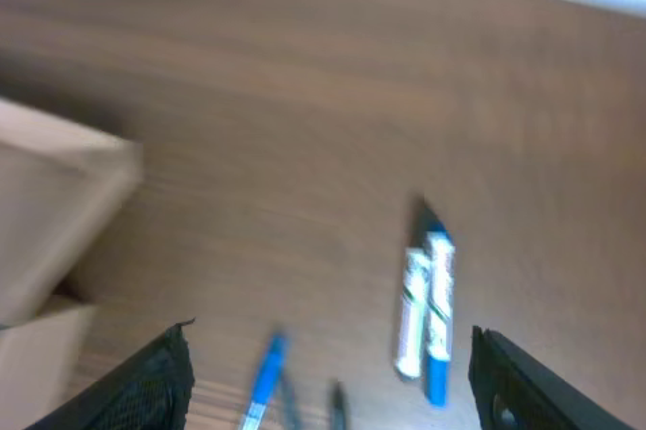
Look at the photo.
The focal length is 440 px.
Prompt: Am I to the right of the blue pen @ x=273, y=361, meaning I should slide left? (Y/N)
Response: Y

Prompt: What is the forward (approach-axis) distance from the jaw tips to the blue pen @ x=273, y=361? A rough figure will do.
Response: 19 centimeters

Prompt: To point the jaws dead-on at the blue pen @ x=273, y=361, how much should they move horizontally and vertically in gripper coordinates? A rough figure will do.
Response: left 5 centimeters; down 20 centimeters

